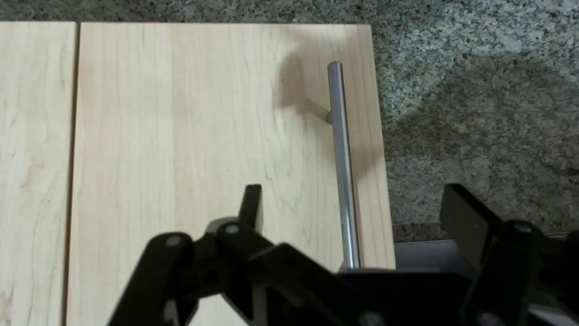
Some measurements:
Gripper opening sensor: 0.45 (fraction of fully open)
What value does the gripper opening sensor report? 0.45 of fully open
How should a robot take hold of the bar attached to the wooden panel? It should close its fingers around the bar from both sides and pull gently and steadily.
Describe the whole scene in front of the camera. A pale wooden panel with a metal bar handle sits beside another wooden panel, with a narrow gap between them. A speckled grey stone-like surface shows along the top and right. Dark gripper parts cover much of the bottom of the view.
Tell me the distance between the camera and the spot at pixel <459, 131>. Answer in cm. around 60 centimetres
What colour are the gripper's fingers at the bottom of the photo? The gripper's fingers are black.
